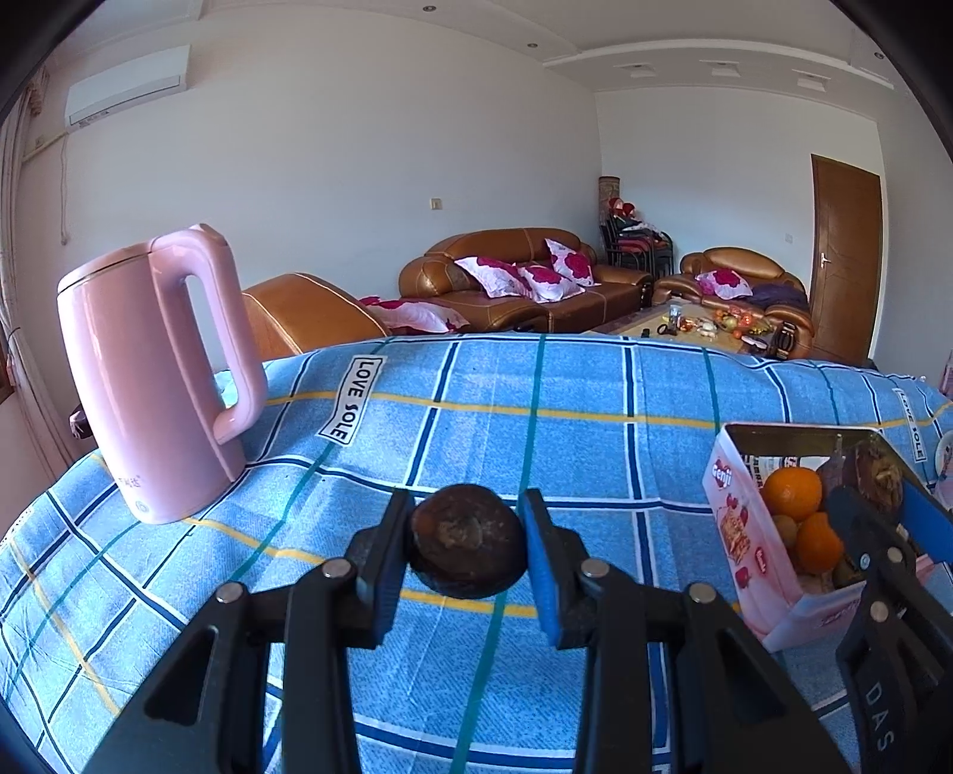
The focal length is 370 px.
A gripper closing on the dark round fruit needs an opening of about 3.4 cm.
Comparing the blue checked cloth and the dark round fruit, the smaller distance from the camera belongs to the dark round fruit.
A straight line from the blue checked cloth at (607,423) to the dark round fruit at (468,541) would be 20.5 cm long.
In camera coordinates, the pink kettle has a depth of 20.5 cm.
